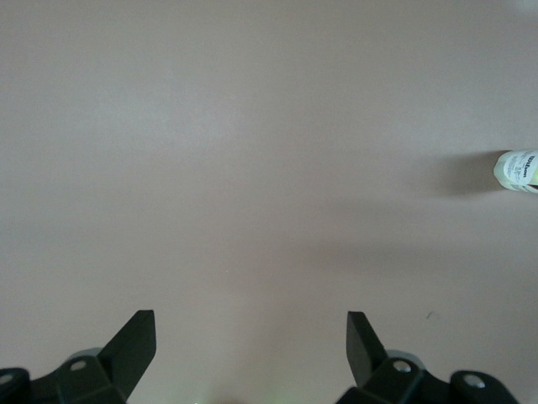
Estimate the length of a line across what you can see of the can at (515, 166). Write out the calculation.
True span ≈ 6.9 cm
Edge pixels: (515, 151), (515, 190)
Apparent span = 190 − 151 = 39 px
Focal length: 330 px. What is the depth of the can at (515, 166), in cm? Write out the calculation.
Depth = focal length × true span ÷ apparent span = 330 × 6.9 ÷ 39 = 58.4 cm
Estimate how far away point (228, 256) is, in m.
0.638
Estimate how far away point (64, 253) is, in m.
0.641
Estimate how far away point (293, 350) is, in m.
0.666
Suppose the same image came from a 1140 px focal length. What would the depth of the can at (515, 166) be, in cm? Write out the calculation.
Depth = focal length × true span ÷ apparent span = 1140 × 6.9 ÷ 39 = 201.7 cm
